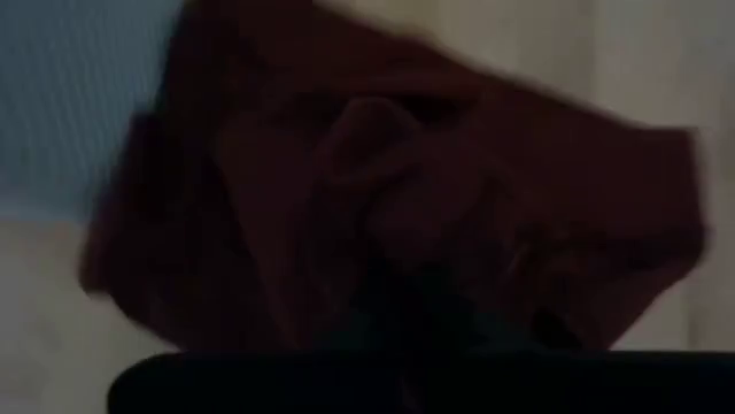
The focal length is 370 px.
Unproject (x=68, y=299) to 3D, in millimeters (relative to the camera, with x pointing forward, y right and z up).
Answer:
(147, -120, -36)

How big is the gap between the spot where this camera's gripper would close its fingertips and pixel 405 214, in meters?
0.034

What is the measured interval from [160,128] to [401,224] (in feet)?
0.341

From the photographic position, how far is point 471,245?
142 millimetres

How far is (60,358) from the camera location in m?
0.140

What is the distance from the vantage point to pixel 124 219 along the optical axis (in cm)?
14.0

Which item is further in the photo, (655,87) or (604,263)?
(655,87)

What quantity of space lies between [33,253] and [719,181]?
1.051ft

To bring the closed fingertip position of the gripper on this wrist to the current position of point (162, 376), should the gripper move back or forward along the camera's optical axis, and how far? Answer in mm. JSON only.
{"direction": "back", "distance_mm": 75}

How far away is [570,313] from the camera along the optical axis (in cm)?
14.5

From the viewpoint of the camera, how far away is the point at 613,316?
0.481 ft

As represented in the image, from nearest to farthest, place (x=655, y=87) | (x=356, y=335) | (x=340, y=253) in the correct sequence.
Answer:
(x=356, y=335)
(x=340, y=253)
(x=655, y=87)

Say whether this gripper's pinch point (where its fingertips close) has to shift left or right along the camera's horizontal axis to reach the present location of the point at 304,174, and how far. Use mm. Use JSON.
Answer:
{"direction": "left", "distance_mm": 35}

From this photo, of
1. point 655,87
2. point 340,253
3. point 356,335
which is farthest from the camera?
point 655,87

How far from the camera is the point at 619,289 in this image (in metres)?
0.152

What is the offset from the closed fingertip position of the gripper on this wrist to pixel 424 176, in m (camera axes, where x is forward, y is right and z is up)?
(0.037, 0.011, 0.032)

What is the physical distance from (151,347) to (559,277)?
164mm

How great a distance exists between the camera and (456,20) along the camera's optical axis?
20.7cm

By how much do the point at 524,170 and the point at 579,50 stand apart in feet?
0.317

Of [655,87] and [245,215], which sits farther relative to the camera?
[655,87]

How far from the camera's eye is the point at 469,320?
2.67 inches

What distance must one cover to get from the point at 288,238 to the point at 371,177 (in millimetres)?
39

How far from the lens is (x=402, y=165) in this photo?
0.146 metres

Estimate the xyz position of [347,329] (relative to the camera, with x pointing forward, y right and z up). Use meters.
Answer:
(0.064, -0.004, -0.021)

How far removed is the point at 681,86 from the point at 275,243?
23.5 cm

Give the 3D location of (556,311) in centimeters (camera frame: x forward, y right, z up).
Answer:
(14.3, 7.2, -3.9)

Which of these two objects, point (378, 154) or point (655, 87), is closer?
point (378, 154)
